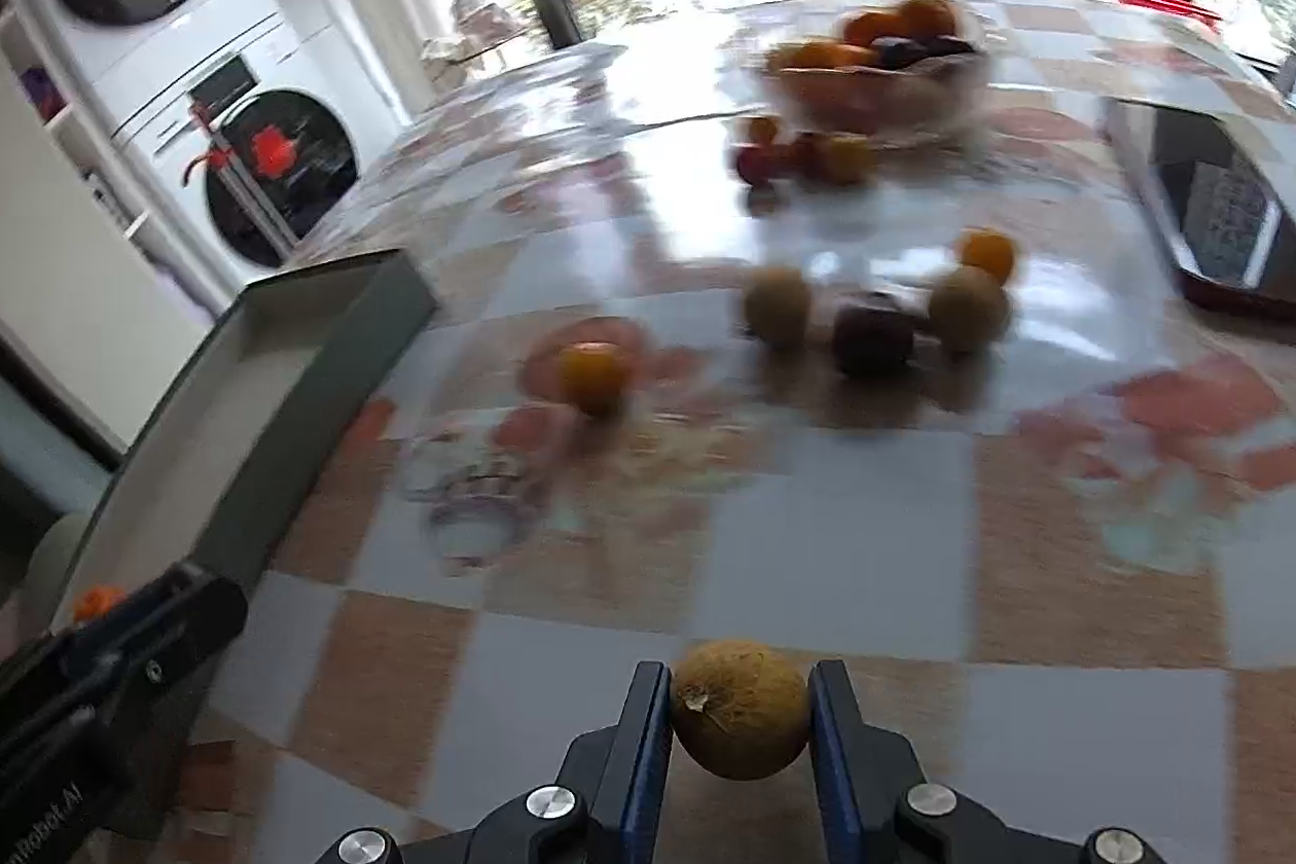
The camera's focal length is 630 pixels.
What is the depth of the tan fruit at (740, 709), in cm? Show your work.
True size ≈ 2.5 cm
Edge pixels: (740, 640), (740, 781)
Size in pixels = 781 − 640 = 141 px
Depth = focal length × true size ÷ size in pixels = 630 × 2.5 ÷ 141 = 11.2 cm
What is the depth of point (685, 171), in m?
0.275
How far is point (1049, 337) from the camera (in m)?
0.171
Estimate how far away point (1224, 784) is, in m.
0.100
